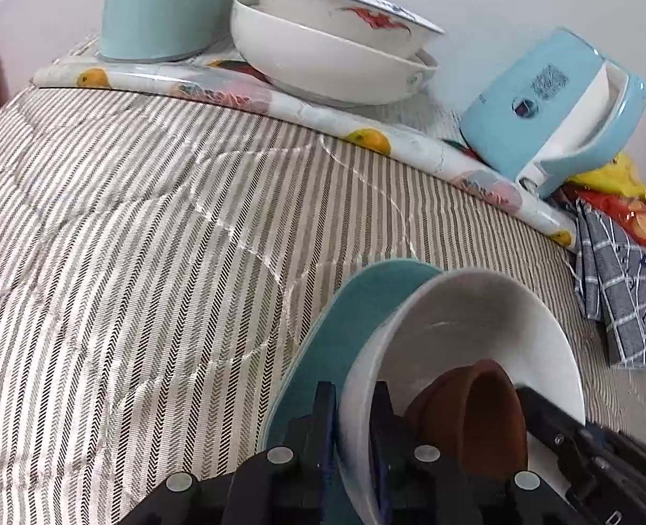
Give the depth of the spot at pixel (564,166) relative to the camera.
Approximately 24.2 cm.
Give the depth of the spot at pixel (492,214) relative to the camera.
Approximately 28.9 cm.
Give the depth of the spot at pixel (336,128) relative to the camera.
Approximately 24.4 cm.
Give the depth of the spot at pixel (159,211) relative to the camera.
Approximately 17.3 cm.
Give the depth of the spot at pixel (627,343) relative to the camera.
Approximately 22.2 cm.
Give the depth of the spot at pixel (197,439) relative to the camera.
Approximately 12.3 cm.
